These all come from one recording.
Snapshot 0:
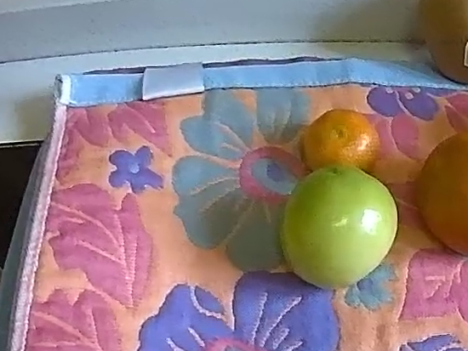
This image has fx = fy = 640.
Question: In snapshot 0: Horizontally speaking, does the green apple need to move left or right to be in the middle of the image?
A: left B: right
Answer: A

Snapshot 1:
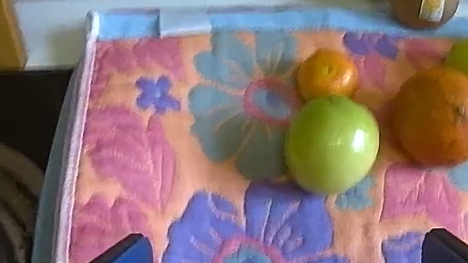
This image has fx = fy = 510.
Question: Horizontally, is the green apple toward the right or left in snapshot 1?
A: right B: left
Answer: A

